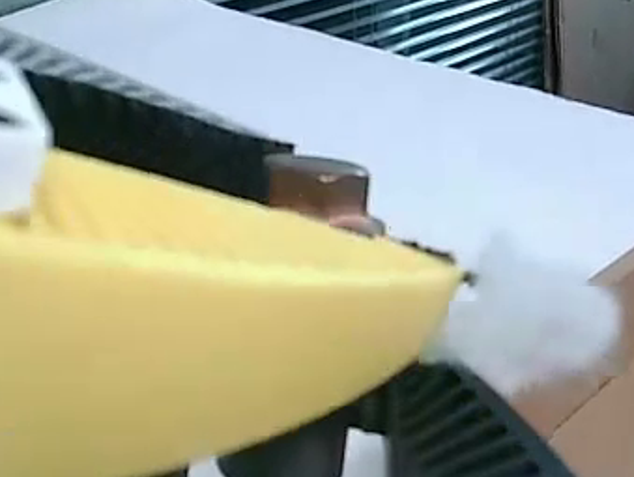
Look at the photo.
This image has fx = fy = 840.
Prompt: Distance of pixel column 431, row 191 from the lens? (Unit: millimeters)
Response: 395 mm.

Prompt: Depth order question: does pixel column 573, row 429 come after pixel column 187, row 367 going away from the camera?
Response: Yes.

Prompt: At what distance from the camera does pixel column 590, row 390 appear? (Unit: millimeters)
Response: 268 mm.

Prompt: What distance separates pixel column 187, row 367 from pixel column 561, row 474? (Unit: millimeters)
Response: 42 mm.

Prompt: Pixel column 244, row 307 and pixel column 573, row 429: distance? (Unit: millimeters)
Response: 197 mm.

Prompt: Estimate the distance between the camera and pixel column 244, row 307. (Unit: millimeters)
Response: 88 mm.

